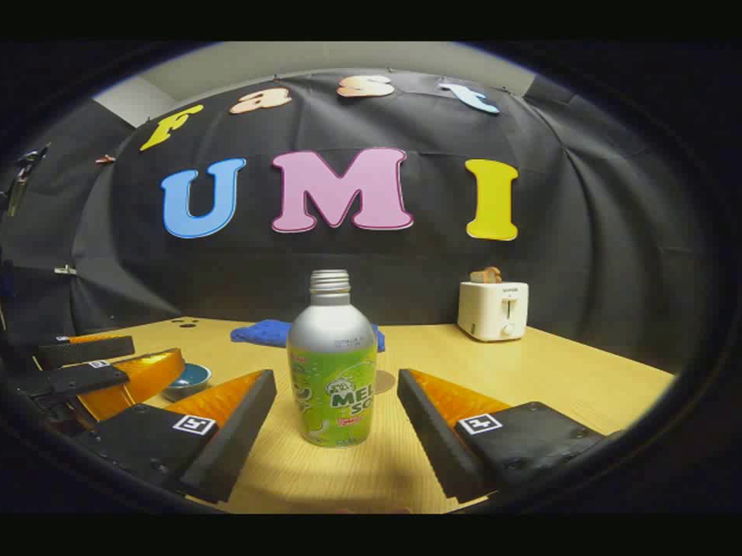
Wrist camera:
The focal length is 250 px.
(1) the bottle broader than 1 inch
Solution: yep
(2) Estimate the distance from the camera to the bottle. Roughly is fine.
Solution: About 7 inches from the camera.
